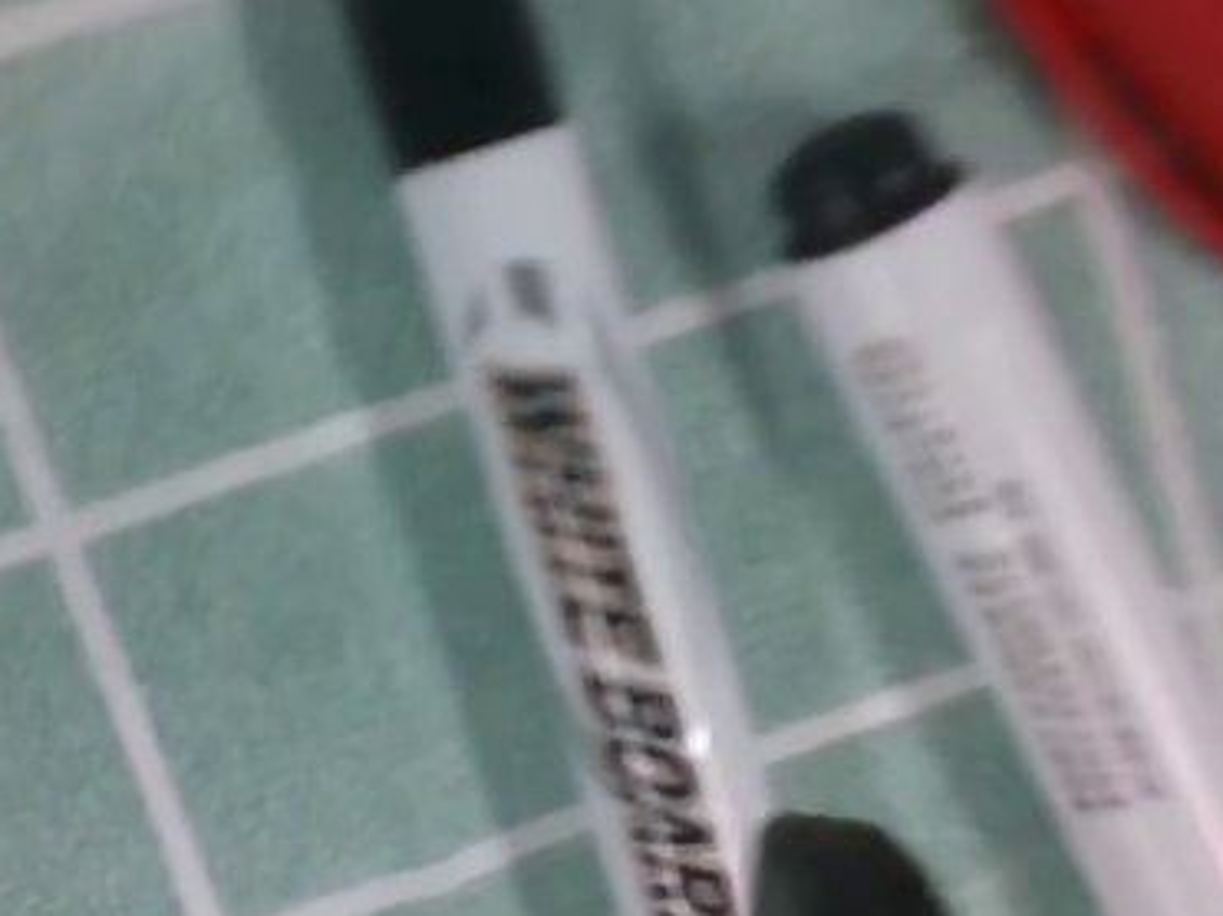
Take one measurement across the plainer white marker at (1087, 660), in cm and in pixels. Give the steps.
True size ≈ 1.5 cm
Opposite edges: (1001, 702), (1170, 621)
Size in the image = √((1170 − 1001)² + (702 − 621)²) = 187 px
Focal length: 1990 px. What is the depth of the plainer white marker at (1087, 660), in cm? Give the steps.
Distance from the camera = focal length × true size / size in the image = 1990 × 1.5 / 187 = 16.0 cm
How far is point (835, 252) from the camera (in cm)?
16.3
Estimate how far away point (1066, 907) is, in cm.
18.3
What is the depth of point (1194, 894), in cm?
16.7
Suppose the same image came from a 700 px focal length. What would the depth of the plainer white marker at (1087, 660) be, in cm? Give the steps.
Distance from the camera = focal length × true size / size in the image = 700 × 1.5 / 187 = 5.6 cm
